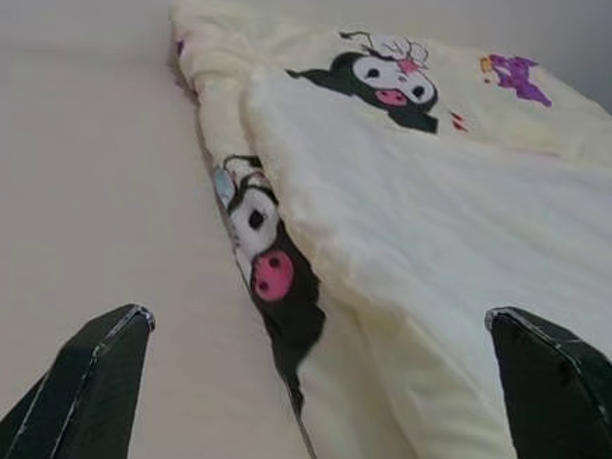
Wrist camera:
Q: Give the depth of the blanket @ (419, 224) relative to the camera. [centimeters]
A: 49.3 cm
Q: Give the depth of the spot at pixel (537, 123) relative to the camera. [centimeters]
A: 82.6 cm
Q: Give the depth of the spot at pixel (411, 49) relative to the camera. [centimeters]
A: 86.4 cm
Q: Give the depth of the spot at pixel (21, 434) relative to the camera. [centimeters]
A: 6.9 cm
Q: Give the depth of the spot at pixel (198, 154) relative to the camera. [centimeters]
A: 61.0 cm
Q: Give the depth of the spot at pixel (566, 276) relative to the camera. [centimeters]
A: 49.7 cm
